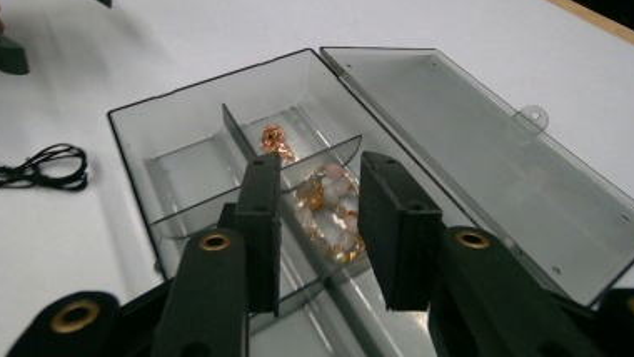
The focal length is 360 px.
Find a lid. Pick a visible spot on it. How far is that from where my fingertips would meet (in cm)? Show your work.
Where the fingertips would meet: pixel (318, 177), depth ≈ 11.2 cm
Lid: pixel (528, 191), depth ≈ 21.5 cm
Ahead = object depth - fingertip depth = 21.5 - 11.2 = 10.3 cm
Right of the fingertips ≈ 13.4 cm
Down from the fingertips ≈ 1.4 cm
Distance = √(ahead² + right² + down²) = √(10.3² + 13.4² + 1.4²) = 17.0 cm
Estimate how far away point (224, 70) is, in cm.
27.7
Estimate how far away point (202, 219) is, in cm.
18.5
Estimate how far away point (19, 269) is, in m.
0.178
